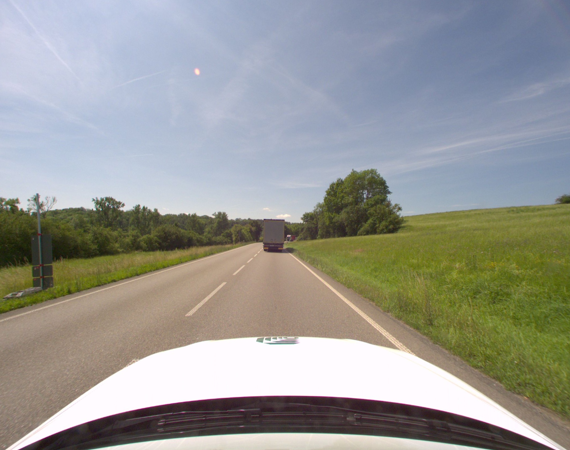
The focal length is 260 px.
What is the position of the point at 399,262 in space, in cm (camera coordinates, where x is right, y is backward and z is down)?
(506, -1165, 163)

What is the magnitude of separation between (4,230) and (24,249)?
3182 millimetres

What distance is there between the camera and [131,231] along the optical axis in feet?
190

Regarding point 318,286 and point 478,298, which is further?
point 318,286

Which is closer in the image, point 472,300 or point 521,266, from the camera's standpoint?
point 472,300

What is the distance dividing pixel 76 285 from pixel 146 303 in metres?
3.50

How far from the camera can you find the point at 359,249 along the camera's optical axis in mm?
22072

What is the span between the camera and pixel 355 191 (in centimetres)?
7047

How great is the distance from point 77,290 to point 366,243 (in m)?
25.7

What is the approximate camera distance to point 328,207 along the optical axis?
77760 mm

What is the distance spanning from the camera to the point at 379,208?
55670mm

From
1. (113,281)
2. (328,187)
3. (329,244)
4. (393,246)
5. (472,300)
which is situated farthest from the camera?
(328,187)

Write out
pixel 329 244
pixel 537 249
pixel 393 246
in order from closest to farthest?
1. pixel 537 249
2. pixel 393 246
3. pixel 329 244

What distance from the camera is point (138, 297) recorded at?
658cm

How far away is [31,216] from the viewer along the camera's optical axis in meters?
31.9

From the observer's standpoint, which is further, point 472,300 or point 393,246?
point 393,246

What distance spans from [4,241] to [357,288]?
3934cm

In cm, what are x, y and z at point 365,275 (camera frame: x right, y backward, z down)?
(322, -1044, 202)

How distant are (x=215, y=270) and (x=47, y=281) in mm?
6106

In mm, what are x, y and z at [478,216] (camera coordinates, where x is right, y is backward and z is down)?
(38493, -53652, -1506)

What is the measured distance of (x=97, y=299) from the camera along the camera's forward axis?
634 centimetres

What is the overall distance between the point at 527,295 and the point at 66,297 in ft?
36.2

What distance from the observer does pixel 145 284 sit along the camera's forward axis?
8.46 metres
